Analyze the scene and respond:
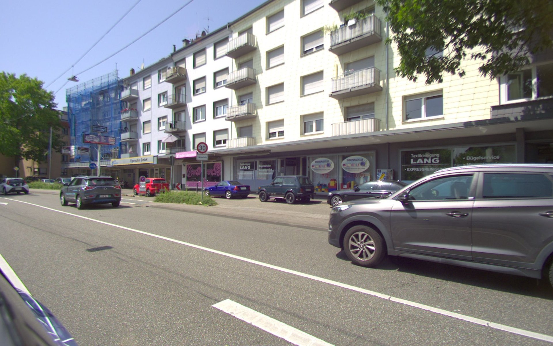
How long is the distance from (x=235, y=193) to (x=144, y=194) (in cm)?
814

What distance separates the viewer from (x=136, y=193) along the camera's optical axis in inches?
943

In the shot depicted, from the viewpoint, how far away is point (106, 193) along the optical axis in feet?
44.3

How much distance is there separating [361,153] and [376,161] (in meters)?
1.04

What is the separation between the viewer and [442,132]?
13402 mm

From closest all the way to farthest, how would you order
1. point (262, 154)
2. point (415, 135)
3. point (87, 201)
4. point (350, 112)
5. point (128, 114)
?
point (87, 201) → point (415, 135) → point (350, 112) → point (262, 154) → point (128, 114)

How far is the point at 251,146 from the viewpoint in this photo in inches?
940

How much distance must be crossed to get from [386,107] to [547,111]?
695 centimetres

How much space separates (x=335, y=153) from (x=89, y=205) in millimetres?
14101

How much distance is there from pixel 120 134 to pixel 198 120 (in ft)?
54.1

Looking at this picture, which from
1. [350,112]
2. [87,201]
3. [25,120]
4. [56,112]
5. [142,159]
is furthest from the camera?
[56,112]

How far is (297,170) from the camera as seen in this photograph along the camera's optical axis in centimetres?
2323

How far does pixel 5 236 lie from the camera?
301 inches

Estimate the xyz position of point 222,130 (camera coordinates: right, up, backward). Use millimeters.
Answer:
(-4796, 3867, -27517)

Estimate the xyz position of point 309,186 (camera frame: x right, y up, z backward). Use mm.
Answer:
(2179, -827, -16959)

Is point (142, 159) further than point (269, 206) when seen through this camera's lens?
Yes

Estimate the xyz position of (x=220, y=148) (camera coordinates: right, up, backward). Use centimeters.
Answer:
(-497, 224, -2766)

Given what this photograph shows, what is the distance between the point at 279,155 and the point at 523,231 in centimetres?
1916

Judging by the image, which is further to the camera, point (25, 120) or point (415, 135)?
point (25, 120)

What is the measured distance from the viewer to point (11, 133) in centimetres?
4417

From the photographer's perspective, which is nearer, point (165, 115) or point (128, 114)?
point (165, 115)

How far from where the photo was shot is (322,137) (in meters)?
19.5

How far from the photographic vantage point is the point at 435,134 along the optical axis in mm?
13783
